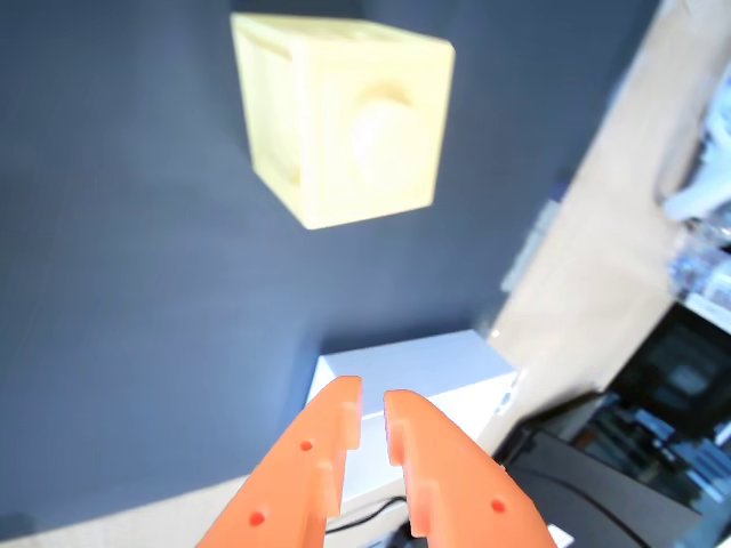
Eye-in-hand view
Prompt: Looking at this photo, what's the depth of point (452, 107)? A rough figure will do.
Response: Its depth is about 17 cm.

Prompt: Where in the image do you see any box, and how far from the camera (in cm)? Not visible? Then just say 'can't see it'.
Response: (423, 376), 24 cm

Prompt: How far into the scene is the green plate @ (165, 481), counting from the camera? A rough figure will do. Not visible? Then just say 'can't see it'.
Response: can't see it

Prompt: distance from point (353, 363) to point (316, 67)? A rough figure will do.
Response: Around 17 cm, point to point.

